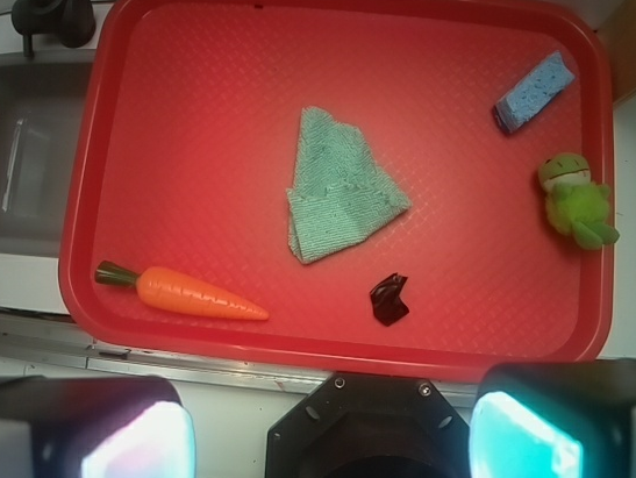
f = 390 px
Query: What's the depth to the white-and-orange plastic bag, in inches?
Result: I'd need a view that shows the white-and-orange plastic bag, and this one doesn't.
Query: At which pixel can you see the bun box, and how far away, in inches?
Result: I can't see the bun box here.
